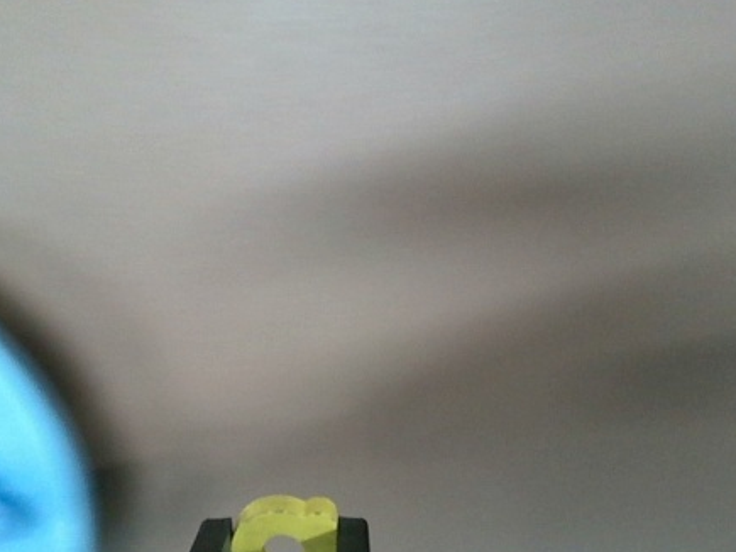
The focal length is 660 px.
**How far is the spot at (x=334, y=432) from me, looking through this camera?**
Roughly 229 millimeters.

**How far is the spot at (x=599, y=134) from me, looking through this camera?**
Roughly 196 millimeters.

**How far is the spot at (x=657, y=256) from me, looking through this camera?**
Roughly 204 millimeters.

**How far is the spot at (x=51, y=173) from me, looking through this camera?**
Roughly 215 millimeters.

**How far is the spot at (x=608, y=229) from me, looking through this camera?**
Roughly 203 millimeters.

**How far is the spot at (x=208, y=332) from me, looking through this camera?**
Roughly 224 millimeters.

